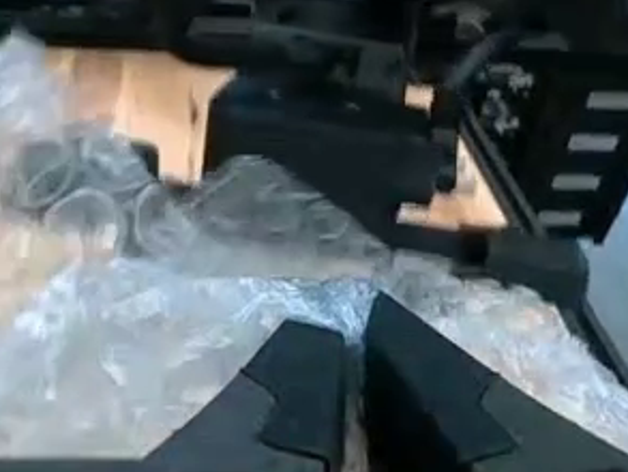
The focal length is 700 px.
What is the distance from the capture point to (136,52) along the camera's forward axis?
19.70 inches

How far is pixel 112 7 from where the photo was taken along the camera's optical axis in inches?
20.16

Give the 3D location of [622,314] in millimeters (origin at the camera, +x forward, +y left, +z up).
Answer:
(1343, -585, -147)

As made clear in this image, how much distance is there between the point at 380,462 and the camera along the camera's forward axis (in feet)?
0.285

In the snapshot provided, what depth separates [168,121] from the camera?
0.438 metres

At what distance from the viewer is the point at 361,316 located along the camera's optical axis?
96 millimetres

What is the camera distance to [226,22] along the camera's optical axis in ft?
1.657

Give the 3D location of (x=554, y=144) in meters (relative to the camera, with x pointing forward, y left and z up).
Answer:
(0.591, -0.202, 0.078)

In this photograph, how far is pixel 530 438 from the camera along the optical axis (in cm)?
6.3

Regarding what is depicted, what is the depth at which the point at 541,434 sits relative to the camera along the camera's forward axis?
64mm

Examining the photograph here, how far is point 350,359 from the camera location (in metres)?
0.088

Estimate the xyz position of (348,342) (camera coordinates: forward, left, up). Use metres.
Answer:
(0.089, -0.004, -0.013)
